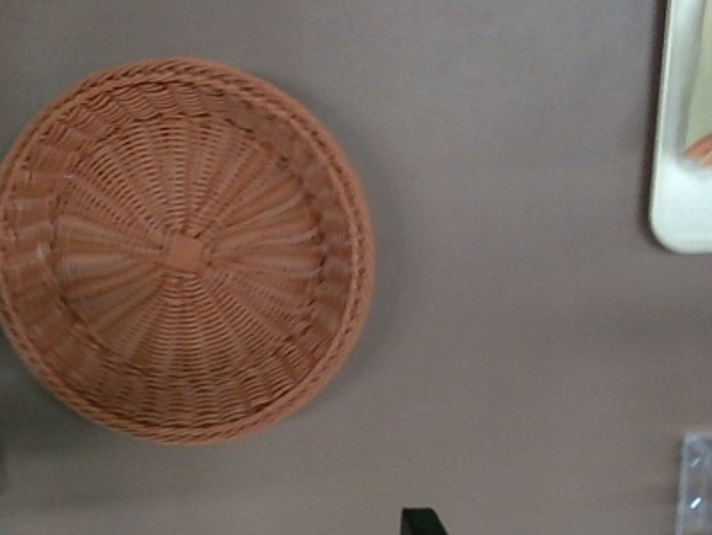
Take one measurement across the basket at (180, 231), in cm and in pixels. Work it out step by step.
True span ≈ 29.0 cm
Opposite edges: (179, 59), (179, 441)
Apparent span = 441 − 59 = 382 px
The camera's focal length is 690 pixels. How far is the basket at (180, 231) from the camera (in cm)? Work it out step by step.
Distance = focal length × true span ÷ apparent span = 690 × 29.0 ÷ 382 = 52.4 cm
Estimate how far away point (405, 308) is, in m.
0.581
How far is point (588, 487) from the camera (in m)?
0.622
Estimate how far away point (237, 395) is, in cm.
56.6
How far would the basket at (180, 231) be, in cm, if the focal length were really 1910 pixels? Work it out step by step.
Distance = focal length × true span ÷ apparent span = 1910 × 29.0 ÷ 382 = 145.0 cm
